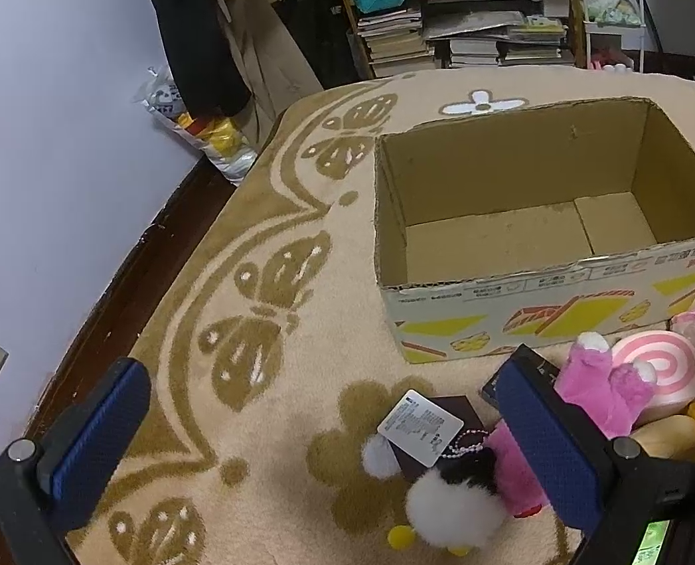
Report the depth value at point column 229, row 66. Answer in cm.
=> 101.1 cm.
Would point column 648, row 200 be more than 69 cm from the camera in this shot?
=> No.
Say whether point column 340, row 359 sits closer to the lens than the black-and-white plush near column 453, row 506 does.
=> No.
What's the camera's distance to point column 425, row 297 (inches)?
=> 9.0 in.
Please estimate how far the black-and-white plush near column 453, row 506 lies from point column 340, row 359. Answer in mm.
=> 161 mm.
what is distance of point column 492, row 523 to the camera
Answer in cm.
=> 19.4 cm.
